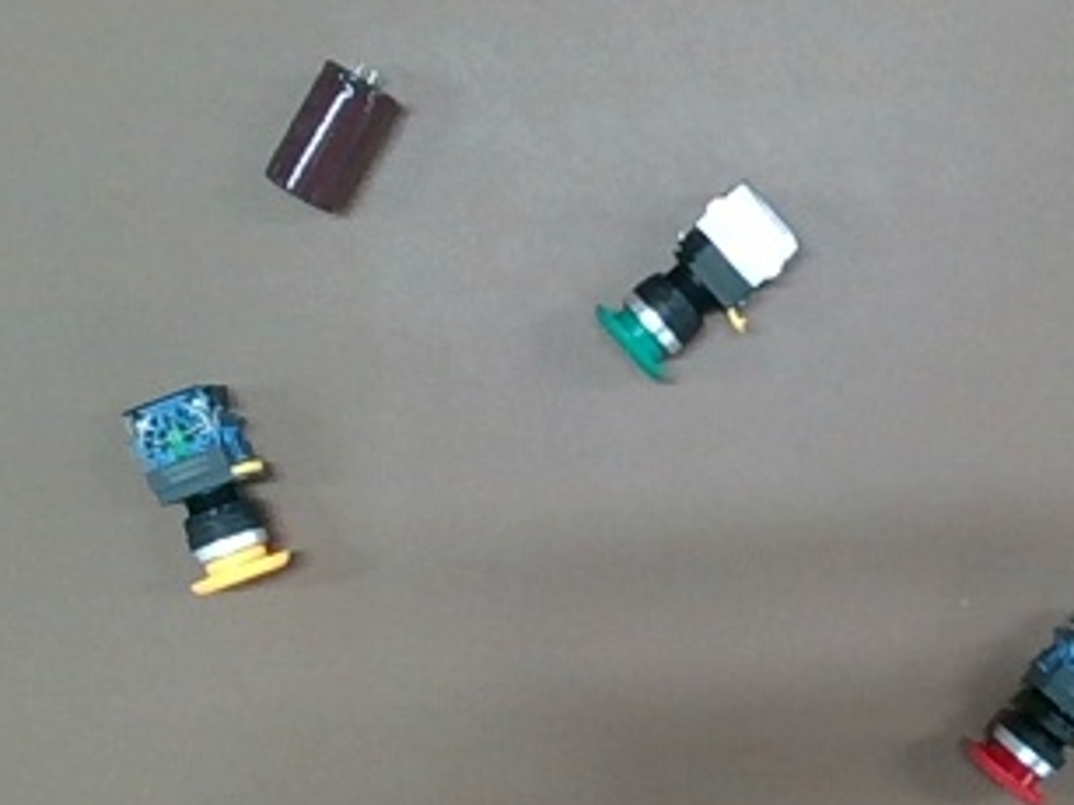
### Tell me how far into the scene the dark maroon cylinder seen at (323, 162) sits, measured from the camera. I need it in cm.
~51.4 cm.

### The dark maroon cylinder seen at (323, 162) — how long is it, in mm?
~54 mm.

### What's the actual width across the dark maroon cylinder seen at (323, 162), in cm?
~3.2 cm.

